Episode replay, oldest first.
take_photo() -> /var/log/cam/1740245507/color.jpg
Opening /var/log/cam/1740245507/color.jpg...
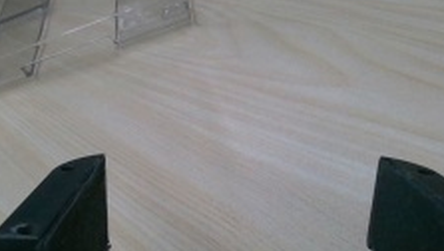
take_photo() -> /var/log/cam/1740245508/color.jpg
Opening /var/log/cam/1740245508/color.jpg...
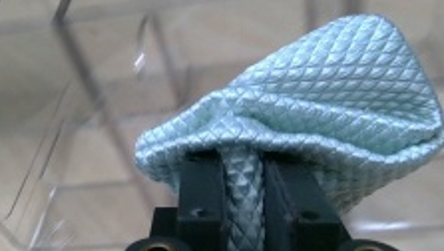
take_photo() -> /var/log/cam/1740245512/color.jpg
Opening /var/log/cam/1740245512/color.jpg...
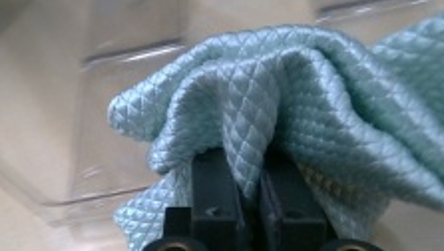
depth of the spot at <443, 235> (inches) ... 5
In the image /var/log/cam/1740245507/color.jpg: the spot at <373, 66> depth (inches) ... 7
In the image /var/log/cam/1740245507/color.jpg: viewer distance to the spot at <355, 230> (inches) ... 6
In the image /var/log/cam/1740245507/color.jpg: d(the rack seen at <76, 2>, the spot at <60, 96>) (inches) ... 4
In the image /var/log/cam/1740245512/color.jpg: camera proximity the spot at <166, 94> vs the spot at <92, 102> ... spot at <166, 94>
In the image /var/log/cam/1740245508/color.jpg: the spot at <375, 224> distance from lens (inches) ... 8
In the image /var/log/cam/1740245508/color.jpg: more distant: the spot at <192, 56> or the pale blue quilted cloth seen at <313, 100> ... spot at <192, 56>
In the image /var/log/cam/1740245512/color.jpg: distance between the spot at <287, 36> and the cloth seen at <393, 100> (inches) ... 1
